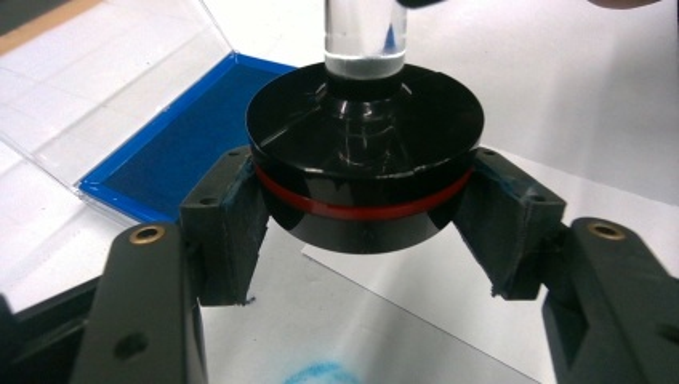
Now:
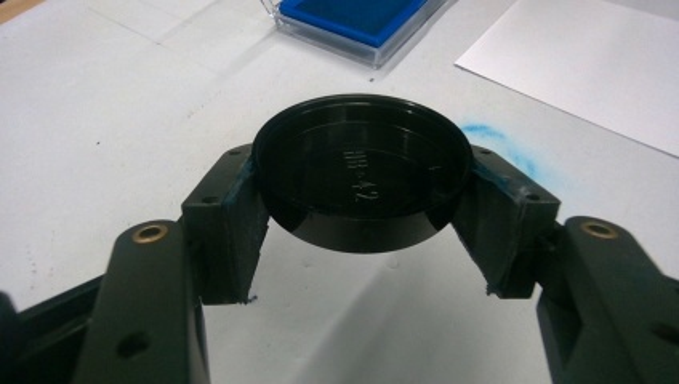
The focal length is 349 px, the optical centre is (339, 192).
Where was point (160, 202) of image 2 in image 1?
out of view
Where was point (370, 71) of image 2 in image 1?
hidden
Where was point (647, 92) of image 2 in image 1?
hidden
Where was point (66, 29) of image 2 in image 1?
out of view
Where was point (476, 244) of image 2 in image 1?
on the gripper
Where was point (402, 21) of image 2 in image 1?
hidden
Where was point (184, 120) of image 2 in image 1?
out of view
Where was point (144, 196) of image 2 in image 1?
out of view
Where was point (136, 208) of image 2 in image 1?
out of view
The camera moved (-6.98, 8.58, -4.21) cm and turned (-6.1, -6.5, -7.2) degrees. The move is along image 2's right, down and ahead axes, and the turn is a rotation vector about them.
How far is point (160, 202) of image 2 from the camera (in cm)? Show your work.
Same point in image 1: out of view, so can't triangulate
Depth ~ 17.7 cm
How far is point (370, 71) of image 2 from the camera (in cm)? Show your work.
Same point in image 1: hidden, so can't triangulate
Depth ~ 21.4 cm
